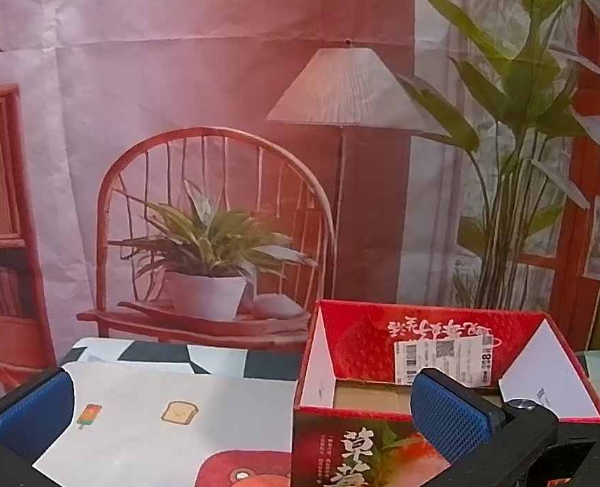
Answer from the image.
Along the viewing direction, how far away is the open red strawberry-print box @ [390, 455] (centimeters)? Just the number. 45
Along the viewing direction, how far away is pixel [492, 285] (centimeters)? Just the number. 86
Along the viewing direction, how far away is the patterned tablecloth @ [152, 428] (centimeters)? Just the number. 59
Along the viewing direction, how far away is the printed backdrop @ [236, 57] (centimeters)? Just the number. 76
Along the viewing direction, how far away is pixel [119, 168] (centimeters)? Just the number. 83
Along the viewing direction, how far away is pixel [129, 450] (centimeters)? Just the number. 55
